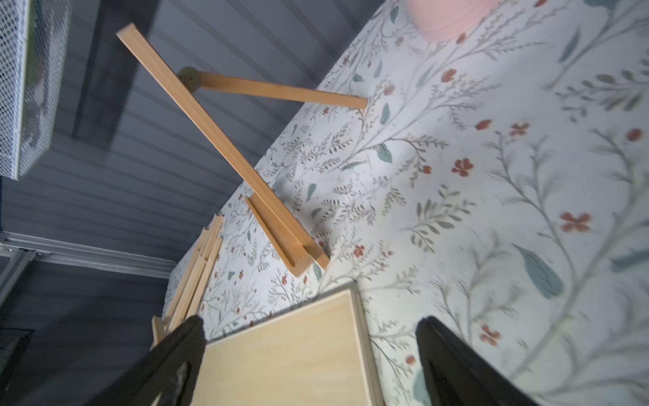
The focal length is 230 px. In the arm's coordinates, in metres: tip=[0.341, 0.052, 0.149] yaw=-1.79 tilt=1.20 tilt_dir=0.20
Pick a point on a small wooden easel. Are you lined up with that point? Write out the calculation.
Small wooden easel: at (303, 246)
Spot straight below the gripper: (443, 341)
Error right in the image ≈ -0.110 m
Error up in the image ≈ 0.087 m
Image right, in the arm's axes = (cos(yaw), sin(yaw)) = (cos(-1.79), sin(-1.79)) = (-0.217, -0.976)
Image up, in the arm's axes = (-sin(yaw), cos(yaw)) = (0.976, -0.217)
Move = error right · image right + error up · image up = -0.110 · (-0.217, -0.976) + 0.087 · (0.976, -0.217) = (0.109, 0.088) m
Target = tip + move = (0.341, 0.052) + (0.109, 0.088) = (0.450, 0.140) m
Distance to move = √(0.109² + 0.088²) = 0.140 m
Lined up (within 0.02 m)? 0.140 ≥ 0.02, so no
